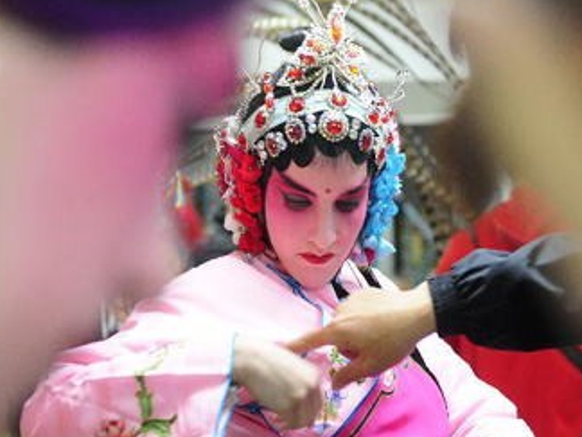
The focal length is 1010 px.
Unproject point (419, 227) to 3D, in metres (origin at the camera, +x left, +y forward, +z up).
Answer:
(-0.13, 1.04, -0.01)

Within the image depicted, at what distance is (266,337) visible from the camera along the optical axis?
2.85ft

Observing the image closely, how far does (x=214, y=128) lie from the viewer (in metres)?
0.88

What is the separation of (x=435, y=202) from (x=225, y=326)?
0.26 m

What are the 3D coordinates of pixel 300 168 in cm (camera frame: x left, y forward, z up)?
(-1, 96, 5)

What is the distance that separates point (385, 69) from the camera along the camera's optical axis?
3.39 ft

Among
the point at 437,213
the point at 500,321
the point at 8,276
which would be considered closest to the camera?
the point at 8,276

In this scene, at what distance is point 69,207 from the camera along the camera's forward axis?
0.71m

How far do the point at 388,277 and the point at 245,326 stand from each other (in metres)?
0.22

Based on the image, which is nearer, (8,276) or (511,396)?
(8,276)

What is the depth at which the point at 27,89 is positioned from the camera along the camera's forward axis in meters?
0.69

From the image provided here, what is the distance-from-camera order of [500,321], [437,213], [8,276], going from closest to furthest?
[8,276] < [500,321] < [437,213]

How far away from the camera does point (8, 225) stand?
2.28 ft

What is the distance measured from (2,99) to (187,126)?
0.50ft

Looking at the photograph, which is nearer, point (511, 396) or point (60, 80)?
point (60, 80)

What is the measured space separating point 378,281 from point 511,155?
0.26m

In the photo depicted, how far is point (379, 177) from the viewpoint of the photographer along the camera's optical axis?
1.01 meters

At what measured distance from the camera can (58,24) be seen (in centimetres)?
69

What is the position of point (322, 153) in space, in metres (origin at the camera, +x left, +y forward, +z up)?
(-0.03, 0.95, 0.06)

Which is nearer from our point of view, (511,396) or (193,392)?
(193,392)

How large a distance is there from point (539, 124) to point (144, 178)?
1.02 feet

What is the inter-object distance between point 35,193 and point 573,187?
0.41 m

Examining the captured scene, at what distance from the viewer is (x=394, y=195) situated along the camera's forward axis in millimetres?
1029
